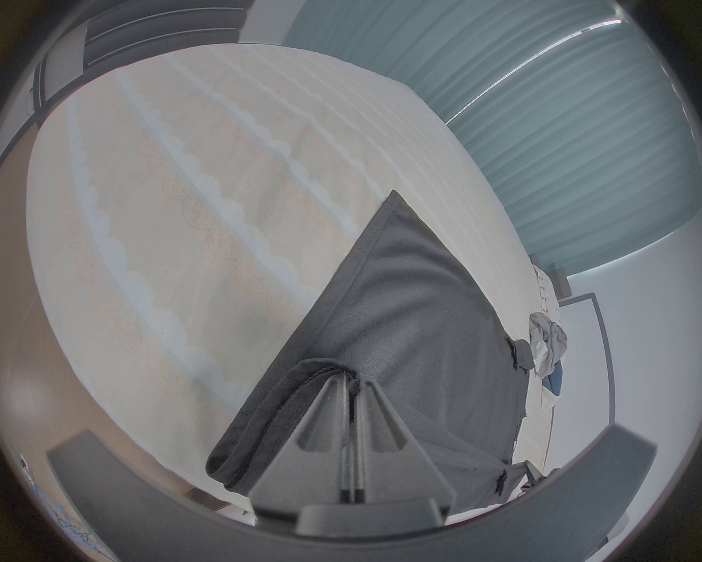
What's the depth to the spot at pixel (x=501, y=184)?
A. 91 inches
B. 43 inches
B
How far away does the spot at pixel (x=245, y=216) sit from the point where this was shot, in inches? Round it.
5 inches.
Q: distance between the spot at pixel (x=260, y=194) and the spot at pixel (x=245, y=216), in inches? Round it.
1 inch.
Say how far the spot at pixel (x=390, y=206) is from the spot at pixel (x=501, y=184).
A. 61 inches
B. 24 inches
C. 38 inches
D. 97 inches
A
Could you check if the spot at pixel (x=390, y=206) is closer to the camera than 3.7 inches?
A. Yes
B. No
B
